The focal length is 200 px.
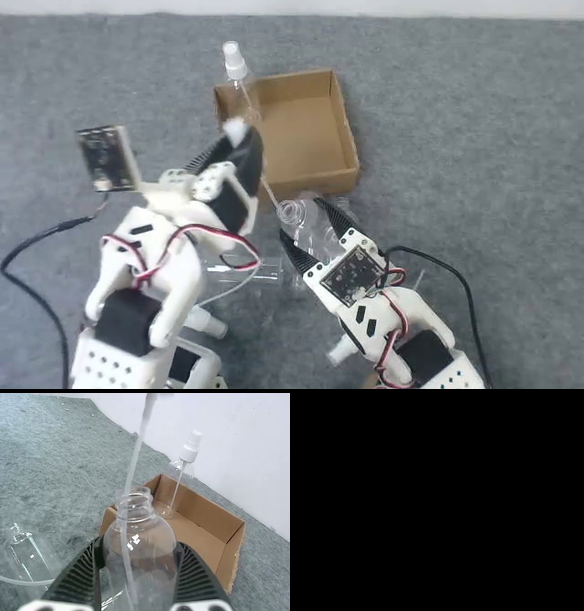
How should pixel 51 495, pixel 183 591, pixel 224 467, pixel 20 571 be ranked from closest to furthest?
pixel 183 591, pixel 20 571, pixel 51 495, pixel 224 467

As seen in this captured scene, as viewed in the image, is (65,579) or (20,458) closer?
(65,579)

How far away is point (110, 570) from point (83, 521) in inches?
6.81

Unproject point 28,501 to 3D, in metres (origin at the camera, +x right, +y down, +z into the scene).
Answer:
(-0.160, -0.002, 0.271)

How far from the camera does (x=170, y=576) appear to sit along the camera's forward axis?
0.365 ft

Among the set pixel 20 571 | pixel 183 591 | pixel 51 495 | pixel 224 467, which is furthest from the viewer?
pixel 224 467

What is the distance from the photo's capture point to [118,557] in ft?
0.348

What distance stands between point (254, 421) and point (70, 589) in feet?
1.546

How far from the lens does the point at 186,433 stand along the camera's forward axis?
0.535 meters

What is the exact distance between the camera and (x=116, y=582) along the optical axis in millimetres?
112

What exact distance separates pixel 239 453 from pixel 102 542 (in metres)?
0.442

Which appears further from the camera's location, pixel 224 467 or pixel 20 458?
pixel 224 467

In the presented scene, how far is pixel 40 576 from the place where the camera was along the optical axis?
0.203 meters

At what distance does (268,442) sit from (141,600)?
1.422 feet

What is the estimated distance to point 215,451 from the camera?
1.655 feet

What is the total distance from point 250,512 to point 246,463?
0.389 feet

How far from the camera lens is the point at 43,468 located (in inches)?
13.19

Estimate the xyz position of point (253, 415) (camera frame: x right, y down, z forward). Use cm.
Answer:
(21.5, -18.0, 42.4)

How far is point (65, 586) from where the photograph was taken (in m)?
0.086

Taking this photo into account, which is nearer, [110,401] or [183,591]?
[183,591]

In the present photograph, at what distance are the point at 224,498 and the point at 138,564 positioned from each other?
0.462 metres

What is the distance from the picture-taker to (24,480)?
0.981 ft

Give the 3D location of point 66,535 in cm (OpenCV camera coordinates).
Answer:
(-9.9, 3.9, 24.5)
